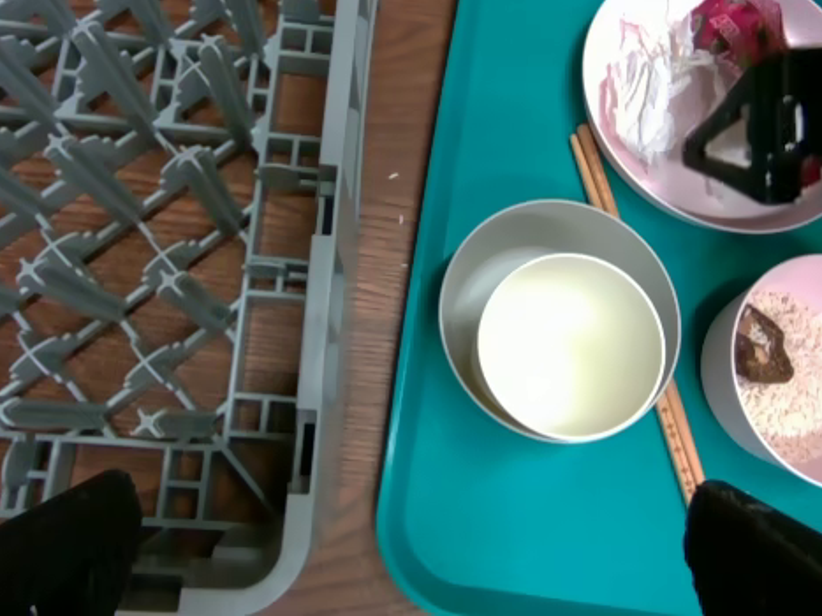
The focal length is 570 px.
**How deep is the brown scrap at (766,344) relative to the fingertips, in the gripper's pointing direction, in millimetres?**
198 millimetres

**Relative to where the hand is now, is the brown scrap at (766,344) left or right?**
Right

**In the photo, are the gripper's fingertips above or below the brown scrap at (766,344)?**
Below

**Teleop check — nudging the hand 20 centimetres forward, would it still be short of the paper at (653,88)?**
Yes

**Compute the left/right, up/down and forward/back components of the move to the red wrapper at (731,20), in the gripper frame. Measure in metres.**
Right by 0.191 metres, up by 0.074 metres and forward by 0.313 metres

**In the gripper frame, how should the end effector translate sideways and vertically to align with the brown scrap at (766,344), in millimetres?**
Right by 192 millimetres and down by 85 millimetres

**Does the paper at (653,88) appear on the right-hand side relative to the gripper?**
Yes

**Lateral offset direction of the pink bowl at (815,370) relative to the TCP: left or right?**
Right

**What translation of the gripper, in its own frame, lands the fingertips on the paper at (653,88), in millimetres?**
Right by 148 millimetres, up by 35 millimetres and forward by 307 millimetres

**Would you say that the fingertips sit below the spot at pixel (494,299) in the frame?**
Yes

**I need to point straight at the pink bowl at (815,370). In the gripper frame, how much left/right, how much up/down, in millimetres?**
Right by 228 millimetres and down by 105 millimetres

